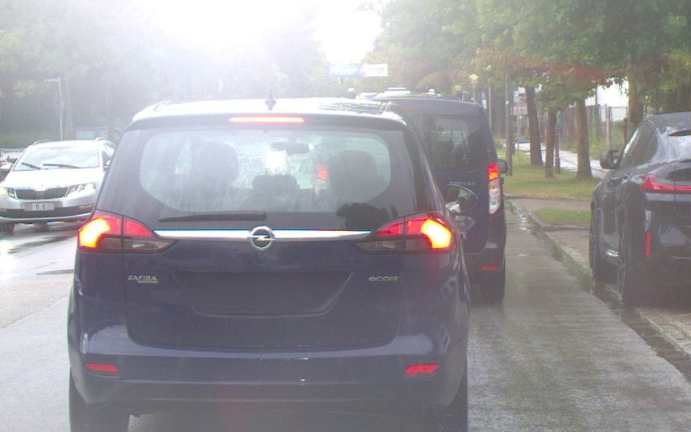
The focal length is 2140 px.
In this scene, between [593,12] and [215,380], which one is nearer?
[215,380]

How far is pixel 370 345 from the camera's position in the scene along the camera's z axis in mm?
8953

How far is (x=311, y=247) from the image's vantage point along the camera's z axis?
29.6ft

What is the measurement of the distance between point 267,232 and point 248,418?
77 cm

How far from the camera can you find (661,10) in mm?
30505

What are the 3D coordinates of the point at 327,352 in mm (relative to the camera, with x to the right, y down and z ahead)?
(-78, 565, 8961)

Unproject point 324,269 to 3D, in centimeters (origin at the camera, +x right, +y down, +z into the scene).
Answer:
(-9, 22, 899)

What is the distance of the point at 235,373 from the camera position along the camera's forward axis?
29.4ft

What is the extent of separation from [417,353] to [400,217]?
0.58 meters

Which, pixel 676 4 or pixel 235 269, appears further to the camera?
pixel 676 4

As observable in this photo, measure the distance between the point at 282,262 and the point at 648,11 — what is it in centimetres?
2275

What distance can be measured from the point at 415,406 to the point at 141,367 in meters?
1.15

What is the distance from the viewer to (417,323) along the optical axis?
8.97 m

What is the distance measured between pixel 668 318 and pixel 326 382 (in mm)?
8486

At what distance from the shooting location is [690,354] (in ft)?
48.0

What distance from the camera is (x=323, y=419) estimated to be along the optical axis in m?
8.96

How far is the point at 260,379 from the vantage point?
29.3 feet

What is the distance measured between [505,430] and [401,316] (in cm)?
199

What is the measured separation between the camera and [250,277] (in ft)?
29.6

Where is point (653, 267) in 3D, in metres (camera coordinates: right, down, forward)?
(2.48, 0.41, 17.20)

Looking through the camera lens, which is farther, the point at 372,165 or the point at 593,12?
the point at 593,12
